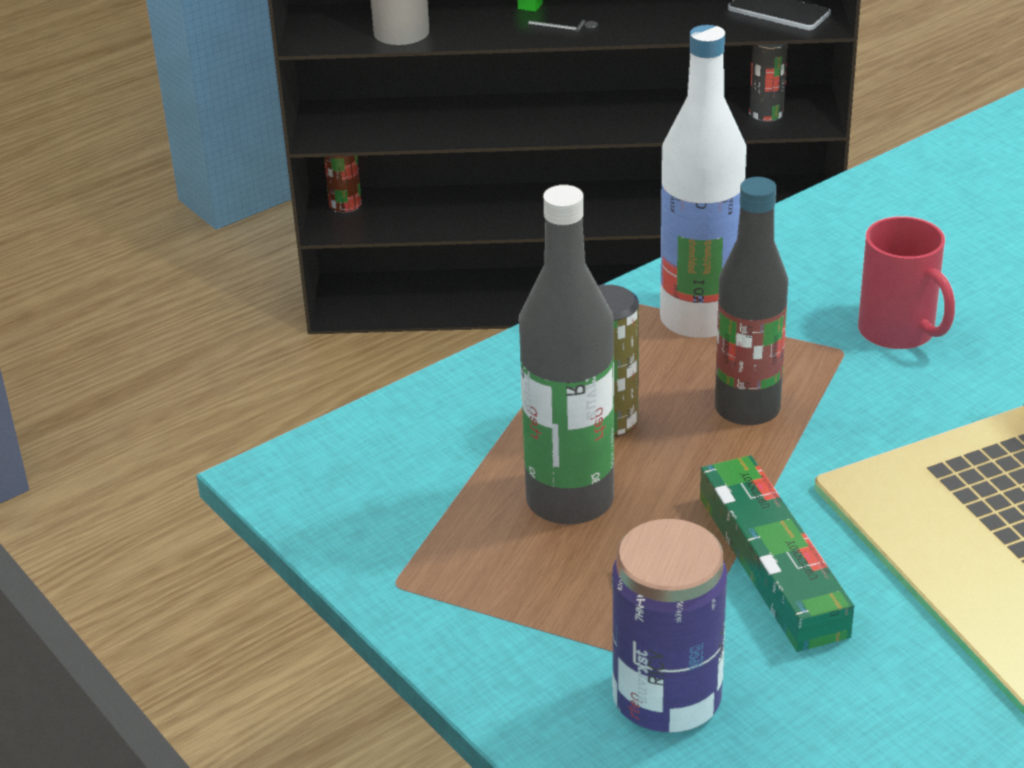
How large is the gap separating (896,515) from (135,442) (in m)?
1.637

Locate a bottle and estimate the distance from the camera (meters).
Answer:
(752,314), 1.665 meters

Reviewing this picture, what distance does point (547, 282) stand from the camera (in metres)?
1.520

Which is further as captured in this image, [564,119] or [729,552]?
[564,119]

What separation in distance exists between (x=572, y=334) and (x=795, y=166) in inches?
69.52

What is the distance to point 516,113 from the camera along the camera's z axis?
307.3 centimetres

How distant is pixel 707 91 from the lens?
171.5cm

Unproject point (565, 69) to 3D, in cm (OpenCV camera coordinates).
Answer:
(8.6, -50.3, 310.0)

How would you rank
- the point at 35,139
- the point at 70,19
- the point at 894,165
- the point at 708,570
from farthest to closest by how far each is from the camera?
1. the point at 70,19
2. the point at 35,139
3. the point at 894,165
4. the point at 708,570

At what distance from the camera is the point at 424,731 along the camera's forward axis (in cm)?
248.1

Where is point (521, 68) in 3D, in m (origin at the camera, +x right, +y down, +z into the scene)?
(0.015, -0.505, 3.099)

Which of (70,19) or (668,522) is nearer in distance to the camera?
(668,522)

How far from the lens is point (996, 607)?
1524mm

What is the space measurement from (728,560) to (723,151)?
381mm

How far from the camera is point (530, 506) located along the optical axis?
1653mm

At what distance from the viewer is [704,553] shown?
4.536 ft

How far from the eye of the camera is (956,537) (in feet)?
5.219

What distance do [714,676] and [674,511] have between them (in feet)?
0.808
